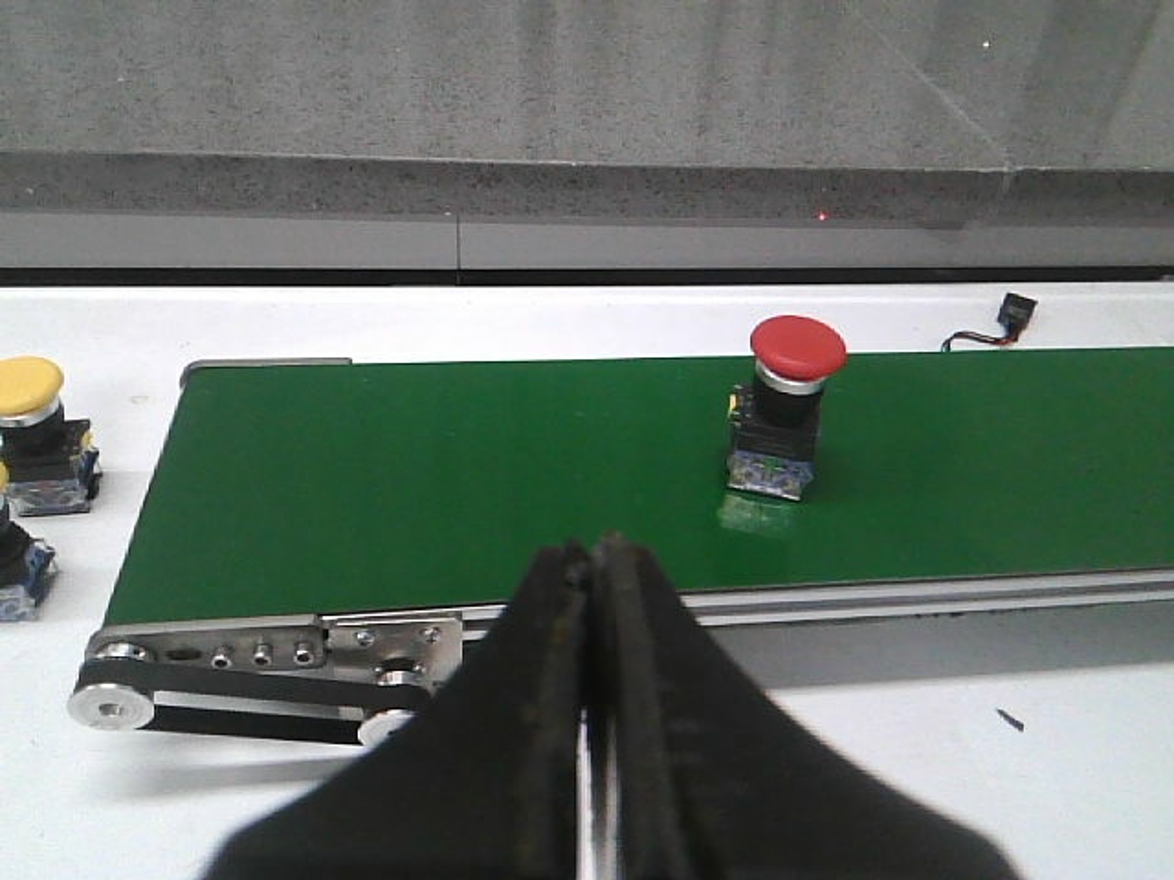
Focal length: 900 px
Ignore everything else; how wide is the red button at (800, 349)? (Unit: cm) 3.8 centimeters
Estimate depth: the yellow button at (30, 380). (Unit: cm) 41.2 centimeters
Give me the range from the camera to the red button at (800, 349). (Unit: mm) 367 millimeters
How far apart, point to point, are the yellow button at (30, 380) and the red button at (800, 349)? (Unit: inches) 13.5 inches
